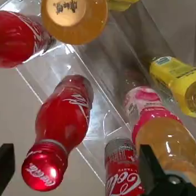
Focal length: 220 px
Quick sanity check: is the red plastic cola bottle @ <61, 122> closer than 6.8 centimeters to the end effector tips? Yep.
